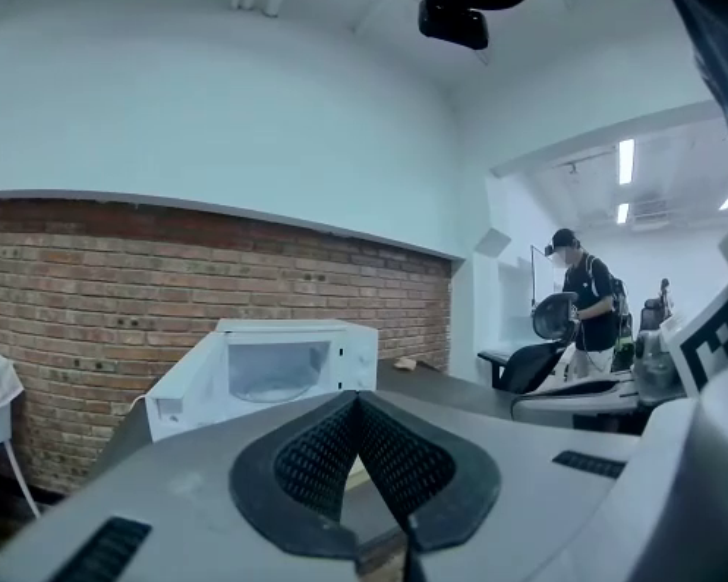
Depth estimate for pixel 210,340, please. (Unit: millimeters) 349
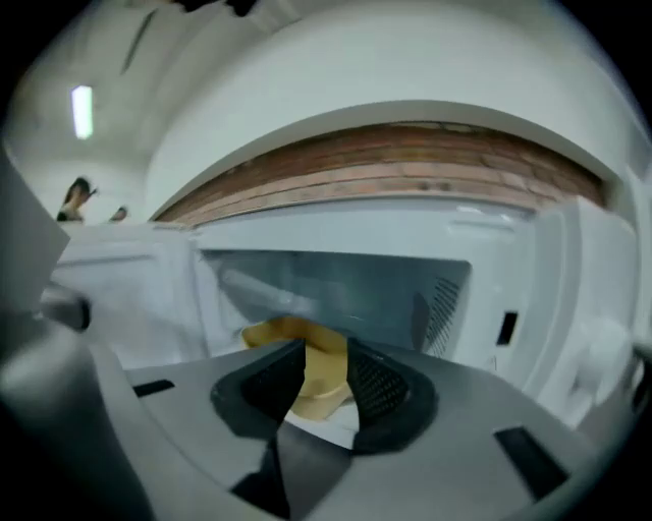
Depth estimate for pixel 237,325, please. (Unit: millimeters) 238
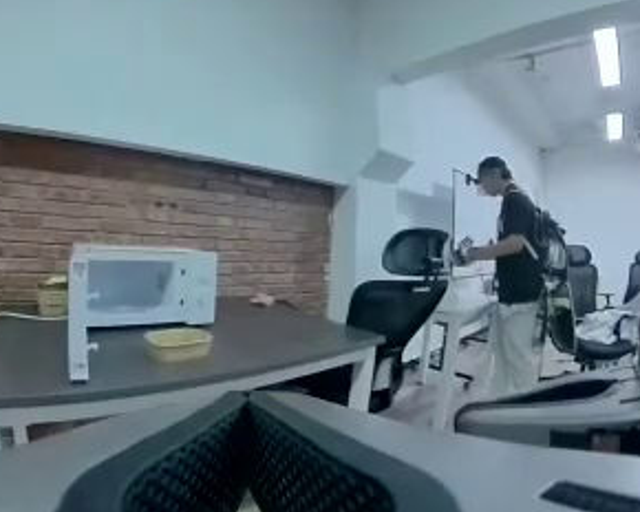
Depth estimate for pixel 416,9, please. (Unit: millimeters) 1708
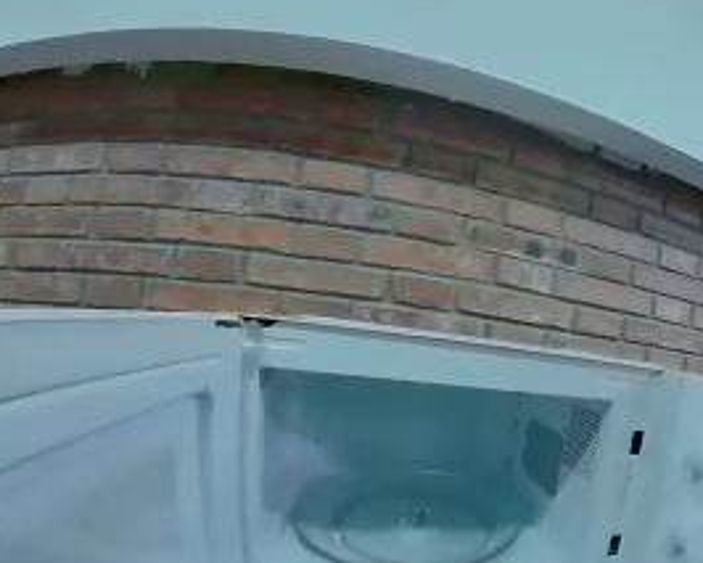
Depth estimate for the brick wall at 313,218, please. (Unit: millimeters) 702
